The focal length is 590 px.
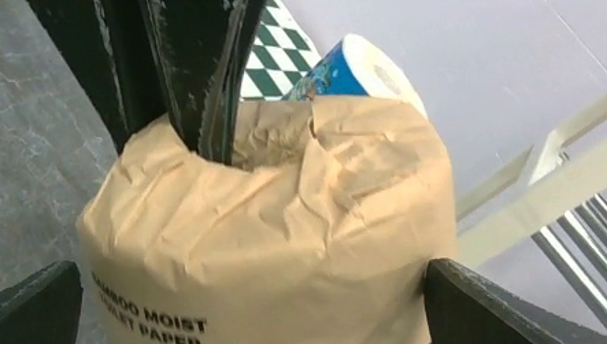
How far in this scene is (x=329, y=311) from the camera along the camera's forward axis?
0.430 ft

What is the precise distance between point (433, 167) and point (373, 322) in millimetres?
42

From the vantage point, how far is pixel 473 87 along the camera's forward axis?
0.69 meters

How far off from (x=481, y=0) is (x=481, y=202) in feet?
1.06

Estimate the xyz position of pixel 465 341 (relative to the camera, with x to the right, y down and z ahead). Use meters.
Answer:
(0.033, 0.035, 0.122)

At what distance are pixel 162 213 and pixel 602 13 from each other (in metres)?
0.61

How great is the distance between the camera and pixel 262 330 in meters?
0.13

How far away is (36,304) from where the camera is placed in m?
0.11

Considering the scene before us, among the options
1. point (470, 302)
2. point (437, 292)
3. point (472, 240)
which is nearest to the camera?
point (470, 302)

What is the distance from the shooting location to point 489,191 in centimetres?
44.6

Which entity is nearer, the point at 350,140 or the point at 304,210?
the point at 304,210

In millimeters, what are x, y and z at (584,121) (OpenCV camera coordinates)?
(186, -33, 409)

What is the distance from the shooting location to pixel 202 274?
123 mm

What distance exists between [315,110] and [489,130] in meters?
0.54

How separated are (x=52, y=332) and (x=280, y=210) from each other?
0.06 metres

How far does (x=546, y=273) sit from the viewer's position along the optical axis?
2.142 feet

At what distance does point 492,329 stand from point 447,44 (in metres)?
0.64

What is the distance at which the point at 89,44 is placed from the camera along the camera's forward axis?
0.14 meters

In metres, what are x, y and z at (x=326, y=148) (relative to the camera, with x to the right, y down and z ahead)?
(0.006, -0.006, 0.162)

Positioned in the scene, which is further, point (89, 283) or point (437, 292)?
point (89, 283)

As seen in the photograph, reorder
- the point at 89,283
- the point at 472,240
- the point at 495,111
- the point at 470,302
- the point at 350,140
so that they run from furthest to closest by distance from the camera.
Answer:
1. the point at 495,111
2. the point at 89,283
3. the point at 472,240
4. the point at 350,140
5. the point at 470,302

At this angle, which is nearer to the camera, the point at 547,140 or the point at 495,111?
the point at 547,140

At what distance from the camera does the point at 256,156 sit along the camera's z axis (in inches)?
6.91
